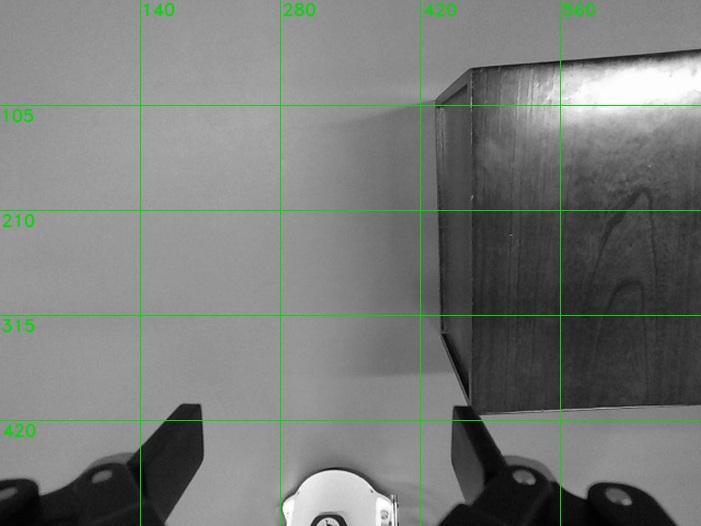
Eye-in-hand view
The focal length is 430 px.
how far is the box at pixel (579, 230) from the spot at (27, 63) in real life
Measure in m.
Just about 0.732 metres.
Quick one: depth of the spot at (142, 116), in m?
0.595 metres, roughly.
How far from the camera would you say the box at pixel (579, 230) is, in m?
The camera is 0.400 metres from the box at pixel (579, 230).
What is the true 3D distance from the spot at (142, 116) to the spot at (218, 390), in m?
0.434 metres
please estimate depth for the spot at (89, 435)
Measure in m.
About 0.726 metres.
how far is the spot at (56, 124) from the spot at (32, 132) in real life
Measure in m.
About 0.038 metres apart.
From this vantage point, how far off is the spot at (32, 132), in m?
It's about 0.605 metres away.
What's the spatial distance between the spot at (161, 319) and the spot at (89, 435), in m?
Somewhere around 0.264 metres.
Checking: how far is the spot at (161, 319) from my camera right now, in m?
It's roughly 0.669 metres from the lens.
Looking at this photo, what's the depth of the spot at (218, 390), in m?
I'd say 0.696 metres.
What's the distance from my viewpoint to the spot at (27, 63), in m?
0.583 metres, roughly.
